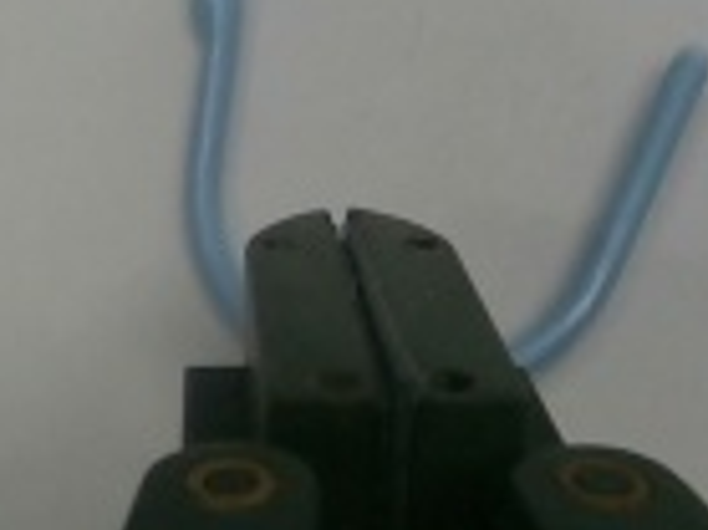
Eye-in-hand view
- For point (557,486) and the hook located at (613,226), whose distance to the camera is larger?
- The hook located at (613,226).
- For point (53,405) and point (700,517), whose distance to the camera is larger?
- Point (53,405).
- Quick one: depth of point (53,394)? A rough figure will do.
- Around 12 centimeters.
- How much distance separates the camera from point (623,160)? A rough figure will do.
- Around 13 centimeters.
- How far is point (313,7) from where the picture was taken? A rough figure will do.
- Around 13 centimeters.
